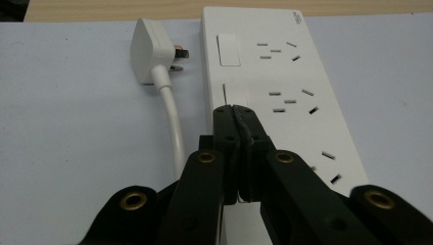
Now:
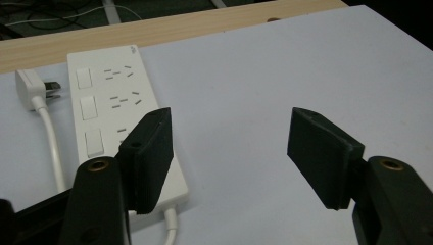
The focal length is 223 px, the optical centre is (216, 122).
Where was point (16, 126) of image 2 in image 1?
[124, 103]
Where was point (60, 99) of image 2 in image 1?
[183, 74]
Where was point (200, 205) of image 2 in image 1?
out of view
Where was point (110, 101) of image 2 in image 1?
[270, 99]
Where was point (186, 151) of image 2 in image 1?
hidden
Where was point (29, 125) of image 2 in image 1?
[139, 105]
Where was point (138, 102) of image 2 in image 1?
[313, 110]
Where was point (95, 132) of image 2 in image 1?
hidden
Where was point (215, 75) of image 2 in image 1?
[407, 83]
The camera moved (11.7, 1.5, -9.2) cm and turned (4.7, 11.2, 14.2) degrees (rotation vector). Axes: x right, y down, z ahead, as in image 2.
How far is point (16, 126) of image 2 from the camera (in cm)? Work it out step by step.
Same point in image 1: (124, 103)
Lens distortion: small
Corrected for the turn = (124, 103) rotated by (-4.7, -11.2, -14.2) degrees = (68, 152)
Parallax in x = 68 - 16 = 52 px
Pixels from centre = 68 - 216 = -148 px
Depth = (focal length · move right - pixels from centre · move ahead) / parallax = (223 · 11.7 - (-148) · (-9.2)) / 52 = (2609.1 - 1361.6) / 52 = 1247.5 / 52 = 24.0 cm
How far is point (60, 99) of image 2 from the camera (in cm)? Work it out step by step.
Same point in image 1: (183, 74)
Lens distortion: small
Corrected for the turn = (183, 74) rotated by (-4.7, -11.2, -14.2) degrees = (128, 106)
Parallax in x = 128 - 60 = 68 px
Pixels from centre = 128 - 216 = -88 px
Depth = (focal length · move right - pixels from centre · move ahead) / parallax = (223 · 11.7 - (-88) · (-9.2)) / 68 = (2609.1 - 809.6) / 68 = 1799.5 / 68 = 26.5 cm
